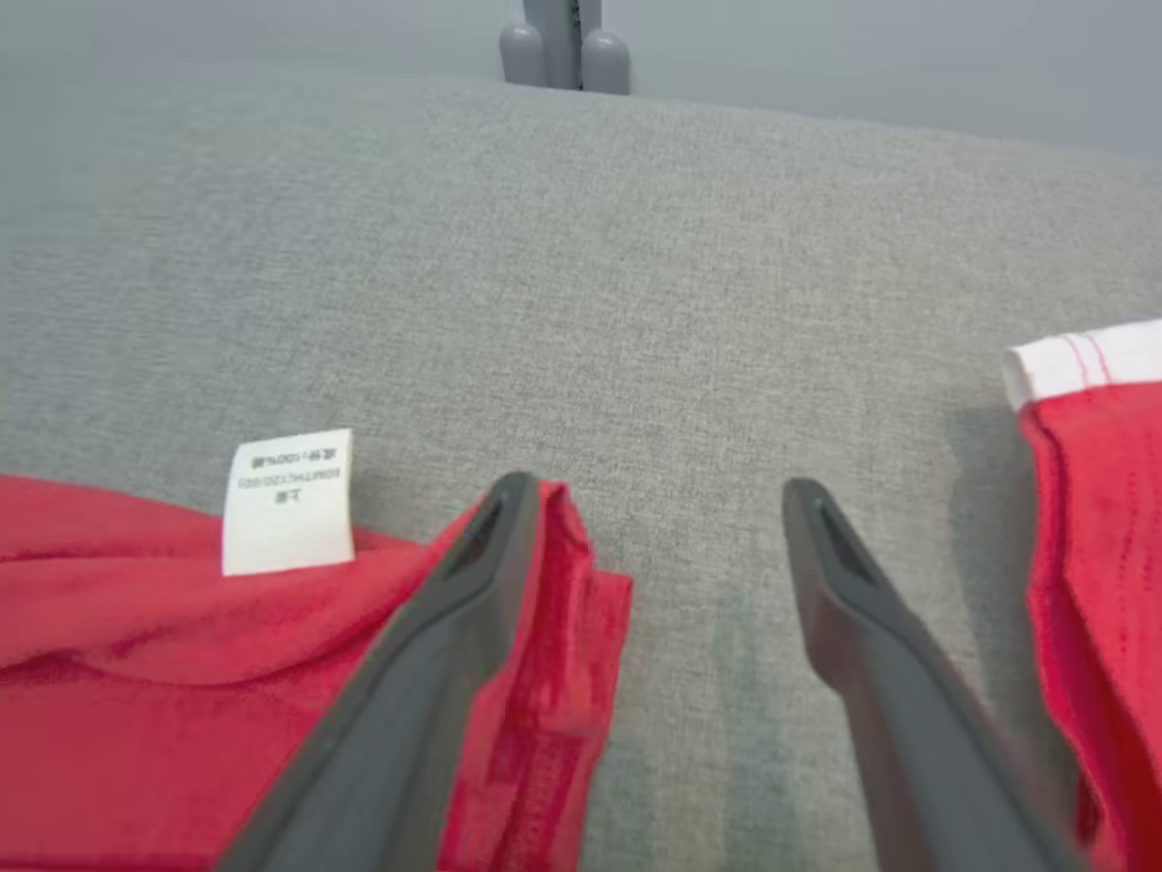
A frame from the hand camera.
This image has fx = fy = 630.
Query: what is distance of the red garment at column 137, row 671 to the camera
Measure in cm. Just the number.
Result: 12.8
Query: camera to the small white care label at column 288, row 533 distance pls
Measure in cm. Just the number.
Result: 13.0
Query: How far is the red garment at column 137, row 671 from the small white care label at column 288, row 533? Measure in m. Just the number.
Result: 0.043
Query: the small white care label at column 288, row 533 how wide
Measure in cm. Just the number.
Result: 2.6
